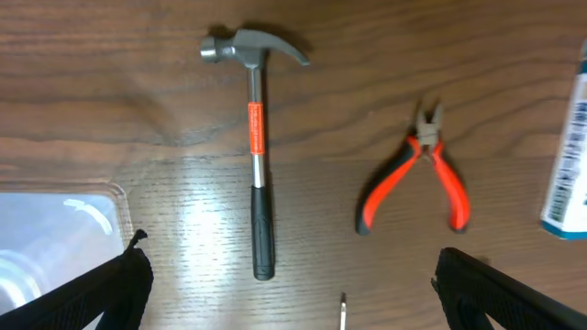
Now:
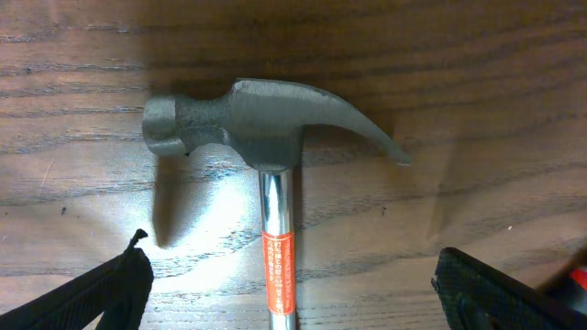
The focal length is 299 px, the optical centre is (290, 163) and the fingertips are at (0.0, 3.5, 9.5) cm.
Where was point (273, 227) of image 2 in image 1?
[252, 98]
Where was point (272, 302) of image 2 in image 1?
[253, 147]
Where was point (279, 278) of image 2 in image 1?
[255, 129]
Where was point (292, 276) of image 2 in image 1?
[262, 131]
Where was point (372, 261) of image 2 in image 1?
[305, 134]
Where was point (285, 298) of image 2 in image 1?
[259, 142]
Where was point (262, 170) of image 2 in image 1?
[248, 67]
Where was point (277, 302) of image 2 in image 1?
[255, 145]
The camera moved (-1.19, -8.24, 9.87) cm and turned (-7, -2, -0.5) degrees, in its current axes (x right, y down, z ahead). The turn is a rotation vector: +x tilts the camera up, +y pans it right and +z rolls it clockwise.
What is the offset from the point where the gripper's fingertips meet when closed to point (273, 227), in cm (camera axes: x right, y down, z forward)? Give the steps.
In image 1: (252, 98)
Lens distortion: small
Without the rotation = (252, 98) rotated by (7, 2, 0.5) degrees = (262, 59)
Disparity in y = 59 − 227 = -168 px
Pixels from centre = 59 − 163 = -104 px
Depth = (focal length × move down − pixels from centre × move ahead) ÷ disparity = (299 × (-8.24) − (-104) × 9.87) ÷ (-168) = (-2463.76 − (-1026.48)) ÷ (-168) = -1437.28 ÷ (-168) = 8.6 cm
Right of the camera = (x − centre x) × depth ÷ focal length = (273 − 290) × 8.6 ÷ 299 = -0.5 cm
Down from the camera = (y − centre y) × depth ÷ focal length = (227 − 163) × 8.6 ÷ 299 = 1.8 cm
Offset = (right, down, depth) − fingertips = (-0.5, 1.8, 8.6) − (0.0, 3.5, 9.5) = (-0.5, -1.7, -0.9) cm
Is that point where the fingertips would close? no
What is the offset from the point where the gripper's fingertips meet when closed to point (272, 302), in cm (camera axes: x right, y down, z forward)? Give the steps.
In image 1: (253, 147)
Lens distortion: small
Without the rotation = (253, 147) rotated by (7, 2, 0.5) degrees = (263, 110)
Disparity in y = 110 − 302 = -192 px
Pixels from centre = 110 − 163 = -53 px
Depth = (focal length × move down − pixels from centre × move ahead) ÷ disparity = (299 × (-8.24) − (-53) × 9.87) ÷ (-192) = (-2463.76 − (-523.11)) ÷ (-192) = -1940.65 ÷ (-192) = 10.1 cm
Right of the camera = (x − centre x) × depth ÷ focal length = (272 − 290) × 10.1 ÷ 299 = -0.6 cm
Down from the camera = (y − centre y) × depth ÷ focal length = (302 − 163) × 10.1 ÷ 299 = 4.7 cm
Offset = (right, down, depth) − fingertips = (-0.6, 4.7, 10.1) − (0.0, 3.5, 9.5) = (-0.6, 1.2, 0.6) cm
Is that point where the fingertips would close? maybe
